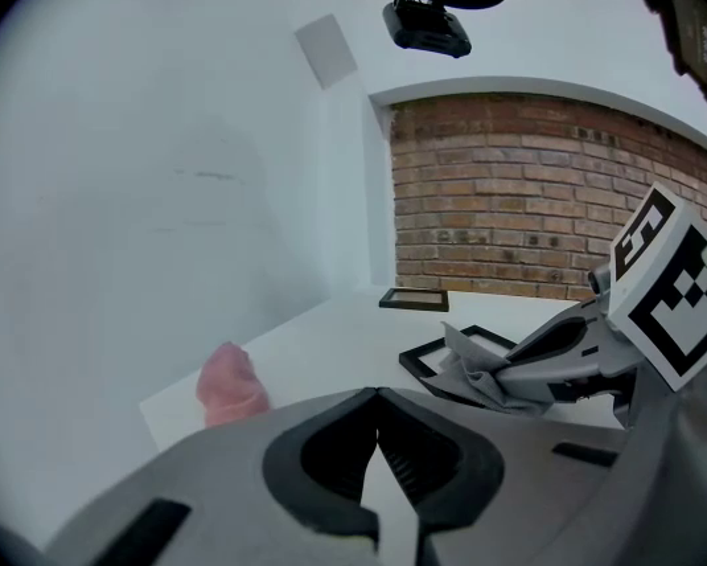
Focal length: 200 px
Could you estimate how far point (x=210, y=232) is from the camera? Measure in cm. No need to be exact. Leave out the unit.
34
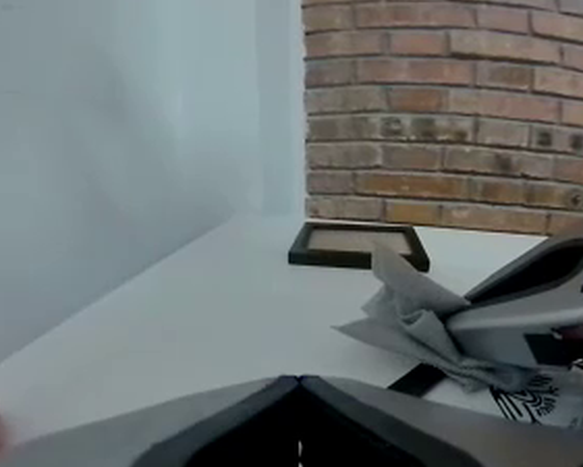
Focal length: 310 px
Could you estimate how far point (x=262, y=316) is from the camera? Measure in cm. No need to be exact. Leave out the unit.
25
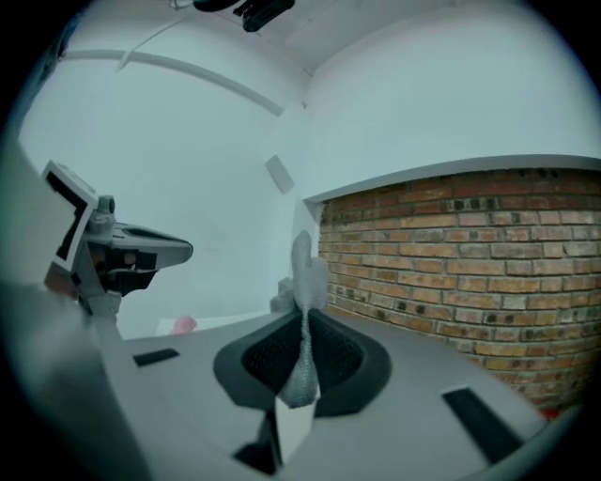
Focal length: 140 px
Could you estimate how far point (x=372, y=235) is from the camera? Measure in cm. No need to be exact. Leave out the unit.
65
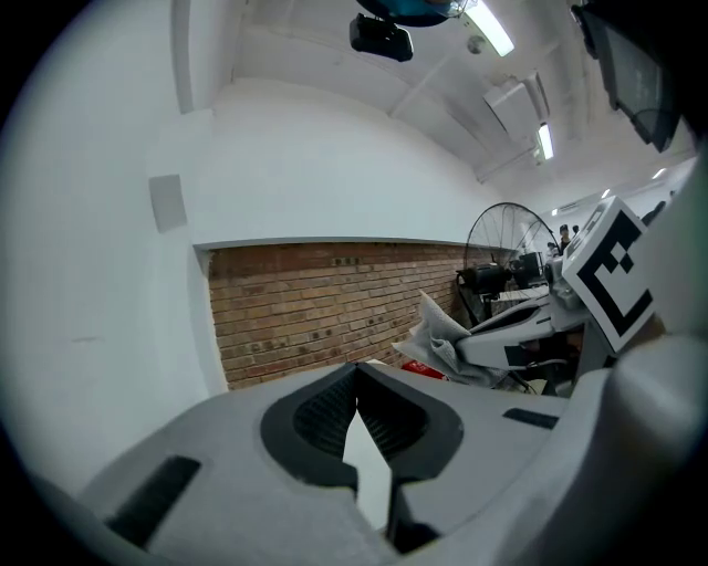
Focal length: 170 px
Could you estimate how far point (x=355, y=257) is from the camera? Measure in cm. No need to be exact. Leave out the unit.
111
